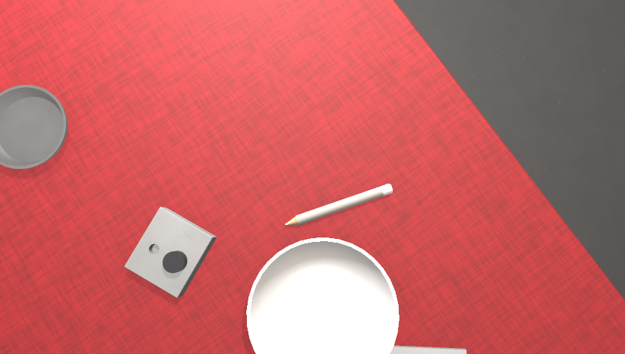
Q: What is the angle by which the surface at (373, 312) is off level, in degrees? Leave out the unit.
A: 34
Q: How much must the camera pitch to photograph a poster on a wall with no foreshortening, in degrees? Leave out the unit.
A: 83
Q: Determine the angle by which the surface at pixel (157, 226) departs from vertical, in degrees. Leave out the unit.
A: 90
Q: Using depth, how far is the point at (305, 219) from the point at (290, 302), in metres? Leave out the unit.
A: 0.077
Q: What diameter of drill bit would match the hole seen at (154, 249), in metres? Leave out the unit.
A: 0.009
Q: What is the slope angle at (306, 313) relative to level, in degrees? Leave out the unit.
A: 0
